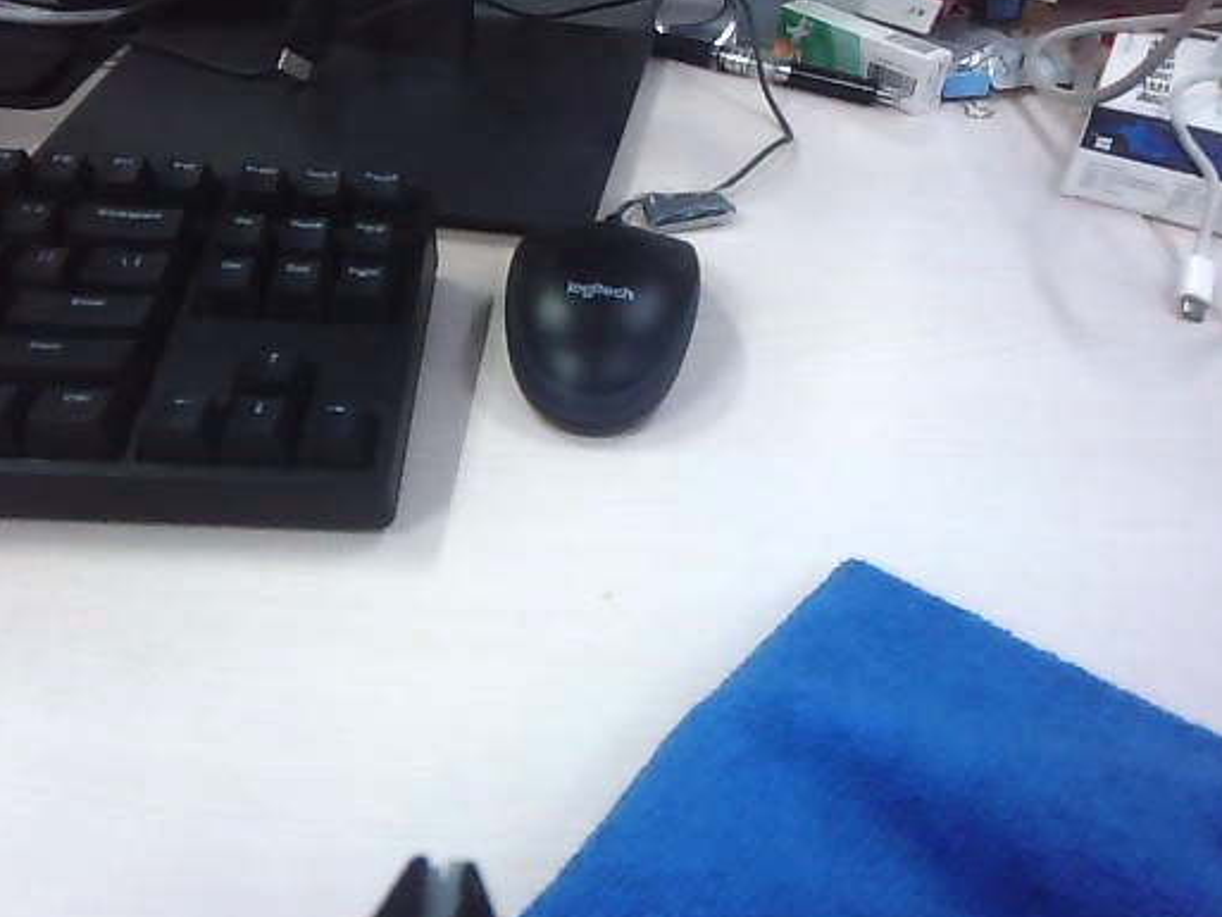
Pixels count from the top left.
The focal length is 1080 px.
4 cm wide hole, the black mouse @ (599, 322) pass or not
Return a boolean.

False

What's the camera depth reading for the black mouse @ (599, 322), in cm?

31.8 cm

